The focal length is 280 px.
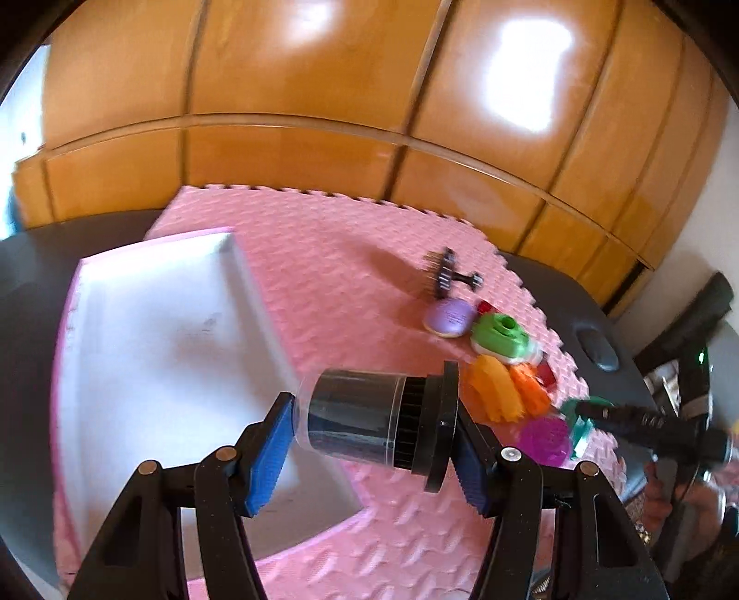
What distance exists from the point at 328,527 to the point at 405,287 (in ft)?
0.88

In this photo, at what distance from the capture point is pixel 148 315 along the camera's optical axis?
0.654 feet

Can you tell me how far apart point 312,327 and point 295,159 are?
327 mm

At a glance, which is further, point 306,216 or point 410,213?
point 410,213

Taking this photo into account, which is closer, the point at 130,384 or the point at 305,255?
the point at 130,384

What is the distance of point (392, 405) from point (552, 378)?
24.8 cm

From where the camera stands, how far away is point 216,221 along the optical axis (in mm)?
325

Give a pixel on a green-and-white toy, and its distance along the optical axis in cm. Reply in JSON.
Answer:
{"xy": [501, 337], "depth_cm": 26.6}

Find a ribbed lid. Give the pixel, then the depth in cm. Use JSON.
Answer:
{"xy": [421, 424], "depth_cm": 9.1}

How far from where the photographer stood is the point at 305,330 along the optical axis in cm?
25.0

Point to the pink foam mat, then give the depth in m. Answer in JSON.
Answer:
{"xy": [324, 259], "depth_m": 0.328}

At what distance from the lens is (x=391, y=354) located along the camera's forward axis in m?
0.26

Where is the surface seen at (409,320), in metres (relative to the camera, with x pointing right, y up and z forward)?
(0.044, 0.001, 0.298)

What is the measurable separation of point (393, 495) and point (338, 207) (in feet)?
1.35

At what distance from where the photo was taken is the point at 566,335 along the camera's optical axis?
435mm

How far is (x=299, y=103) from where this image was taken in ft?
1.11

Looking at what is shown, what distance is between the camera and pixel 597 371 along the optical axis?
0.40 metres

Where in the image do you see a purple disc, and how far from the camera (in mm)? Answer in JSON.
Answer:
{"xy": [451, 316], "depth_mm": 277}

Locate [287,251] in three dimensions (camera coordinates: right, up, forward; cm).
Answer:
(-9.5, 8.4, 32.2)

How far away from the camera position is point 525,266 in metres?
0.57

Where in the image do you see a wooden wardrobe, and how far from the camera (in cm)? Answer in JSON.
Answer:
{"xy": [324, 93], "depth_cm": 33.1}

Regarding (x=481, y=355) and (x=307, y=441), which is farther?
(x=481, y=355)
